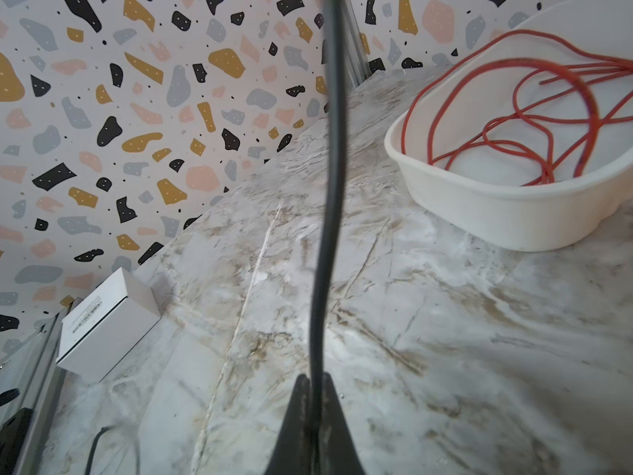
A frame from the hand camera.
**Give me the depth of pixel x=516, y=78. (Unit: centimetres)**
28.1

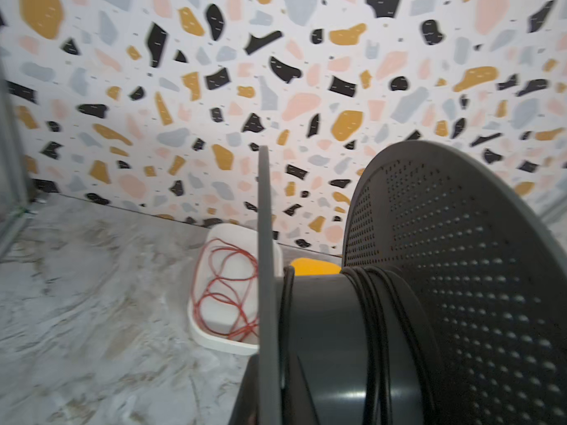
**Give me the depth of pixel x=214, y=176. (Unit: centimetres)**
59.6

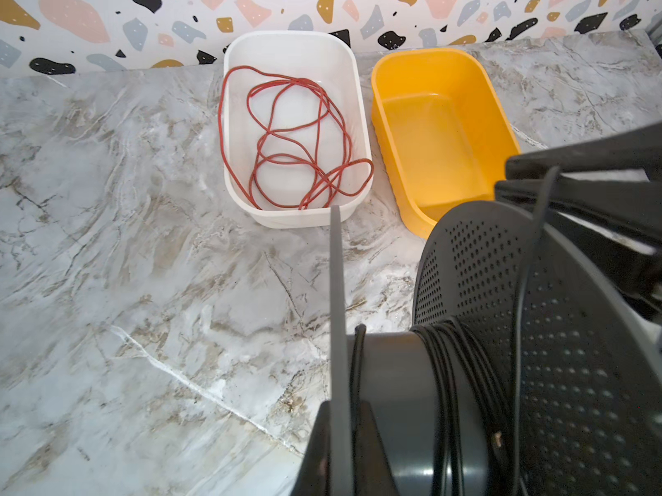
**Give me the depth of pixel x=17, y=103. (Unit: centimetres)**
40.0

